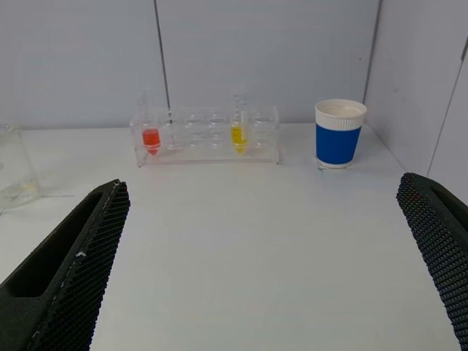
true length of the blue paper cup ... 10.8 centimeters
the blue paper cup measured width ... 6.4 centimeters
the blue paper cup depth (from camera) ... 56.7 centimeters
